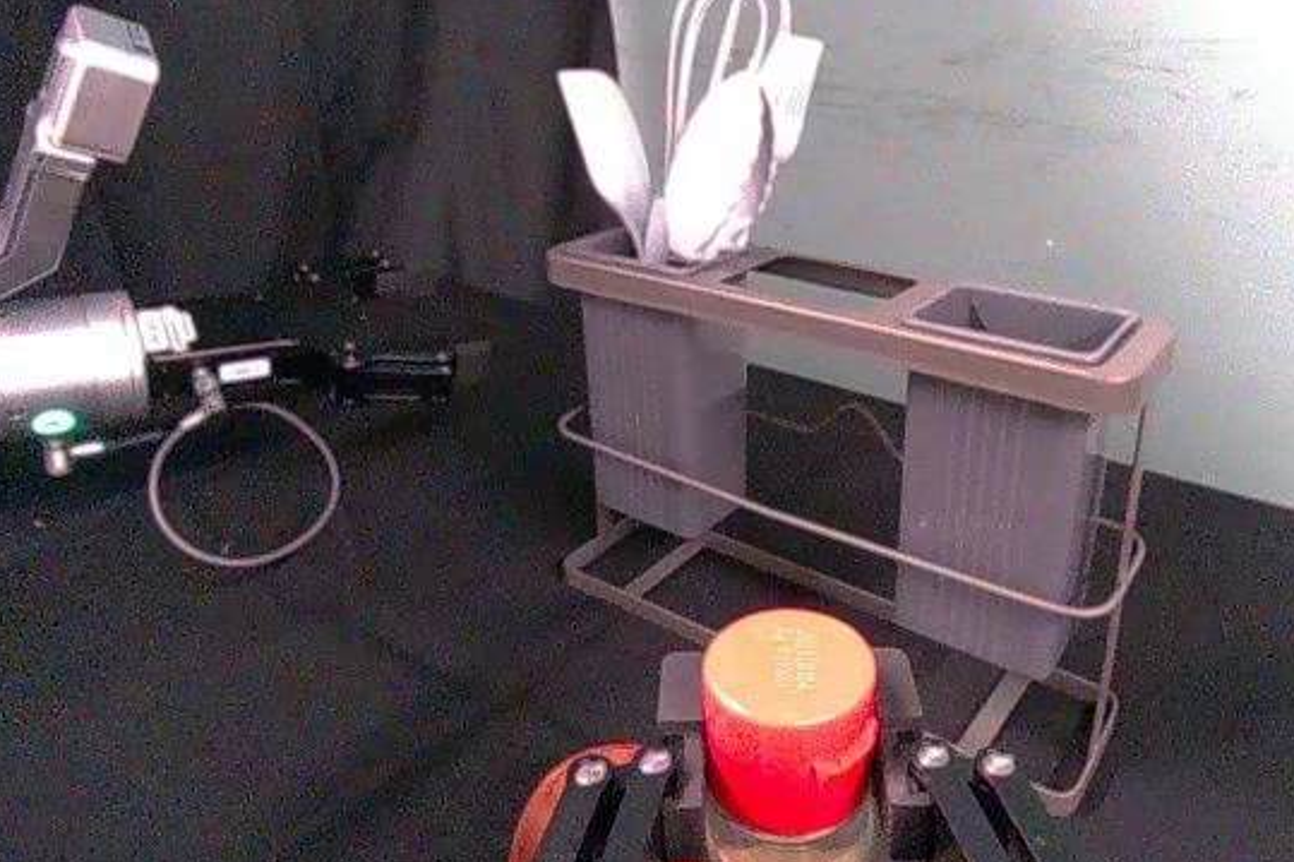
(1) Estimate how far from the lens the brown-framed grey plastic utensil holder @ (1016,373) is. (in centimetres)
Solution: 28.0
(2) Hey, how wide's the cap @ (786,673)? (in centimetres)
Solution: 2.5
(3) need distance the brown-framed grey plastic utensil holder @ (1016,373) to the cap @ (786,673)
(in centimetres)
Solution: 16.6
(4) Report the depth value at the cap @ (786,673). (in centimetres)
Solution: 13.9
